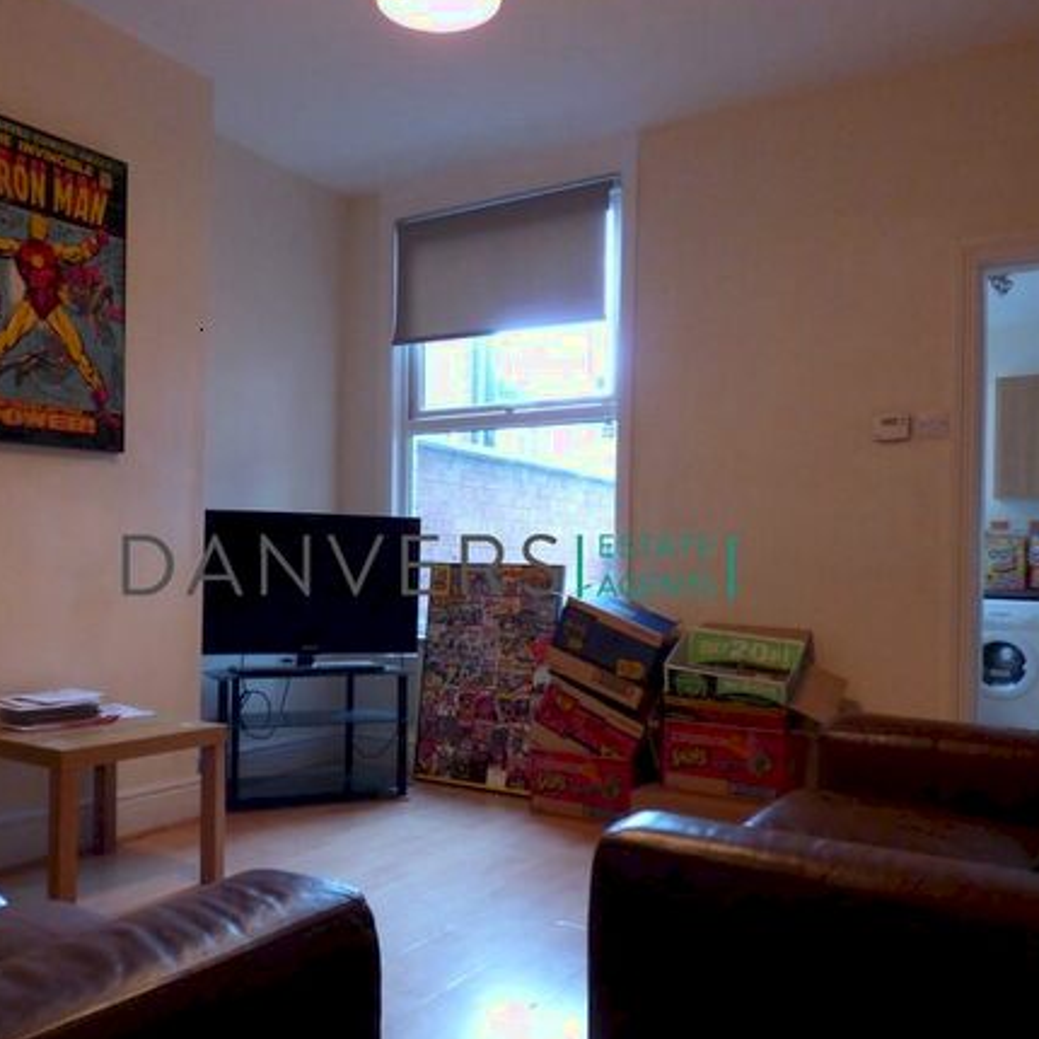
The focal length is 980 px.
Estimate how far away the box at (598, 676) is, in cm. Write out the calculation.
Edge pixels: (546, 656), (646, 703)
True size: about 41.8 cm
Apparent size = sqrt((646 - 546)^2 + (703 - 656)^2) = 110 px
Distance = focal length * true size / apparent size = 980 * 41.8 / 110 = 372.4 cm
